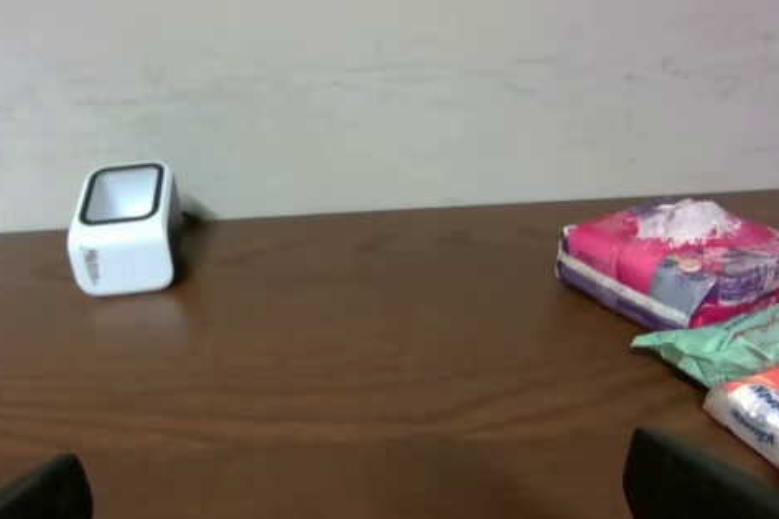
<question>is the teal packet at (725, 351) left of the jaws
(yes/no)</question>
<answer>no</answer>
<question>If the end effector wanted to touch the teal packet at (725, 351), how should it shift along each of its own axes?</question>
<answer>right: 9.1 inches, down: 3.7 inches, forward: 8.2 inches</answer>
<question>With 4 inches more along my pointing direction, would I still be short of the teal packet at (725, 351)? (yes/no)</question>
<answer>yes</answer>
